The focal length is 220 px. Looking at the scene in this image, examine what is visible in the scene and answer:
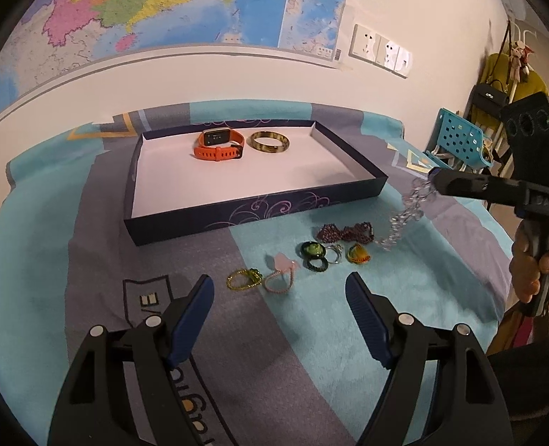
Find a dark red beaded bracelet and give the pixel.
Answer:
(345, 234)

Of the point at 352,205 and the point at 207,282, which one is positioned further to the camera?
the point at 352,205

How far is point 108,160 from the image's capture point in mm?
240

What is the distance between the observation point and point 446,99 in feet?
1.941

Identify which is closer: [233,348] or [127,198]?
[233,348]

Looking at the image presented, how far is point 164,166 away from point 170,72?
7.50 inches

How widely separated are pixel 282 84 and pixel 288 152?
183 mm

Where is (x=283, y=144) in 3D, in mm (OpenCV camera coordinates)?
(14, -123, 327)

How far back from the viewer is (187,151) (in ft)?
0.908

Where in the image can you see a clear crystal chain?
[407, 212]

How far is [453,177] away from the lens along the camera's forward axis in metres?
0.109

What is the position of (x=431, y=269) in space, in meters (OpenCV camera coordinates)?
(0.174, 0.052, 0.191)

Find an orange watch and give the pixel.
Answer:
(218, 145)

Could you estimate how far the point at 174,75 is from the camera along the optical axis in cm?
27.8

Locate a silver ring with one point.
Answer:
[335, 253]

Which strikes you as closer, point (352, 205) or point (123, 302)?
point (123, 302)

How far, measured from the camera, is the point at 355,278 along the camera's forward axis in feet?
0.339

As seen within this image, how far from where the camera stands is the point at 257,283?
15.8cm

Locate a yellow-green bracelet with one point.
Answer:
[243,280]

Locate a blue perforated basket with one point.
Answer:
(462, 140)

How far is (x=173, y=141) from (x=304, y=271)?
0.258 m

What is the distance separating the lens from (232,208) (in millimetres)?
180

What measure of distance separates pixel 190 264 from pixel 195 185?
0.103 m
